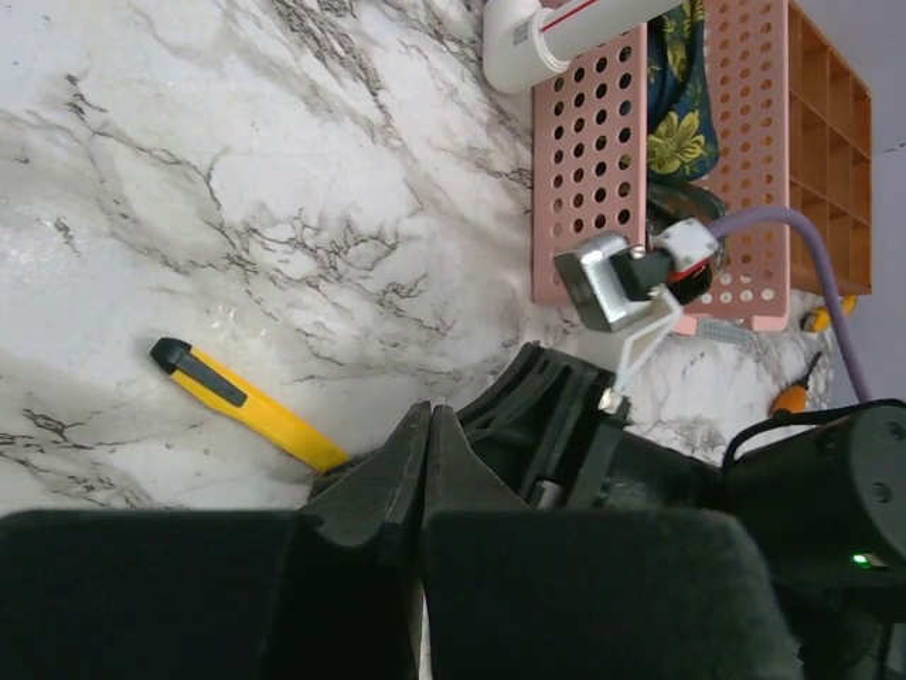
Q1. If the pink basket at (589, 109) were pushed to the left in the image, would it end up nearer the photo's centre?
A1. yes

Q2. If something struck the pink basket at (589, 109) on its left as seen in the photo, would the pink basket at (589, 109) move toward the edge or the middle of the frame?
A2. the edge

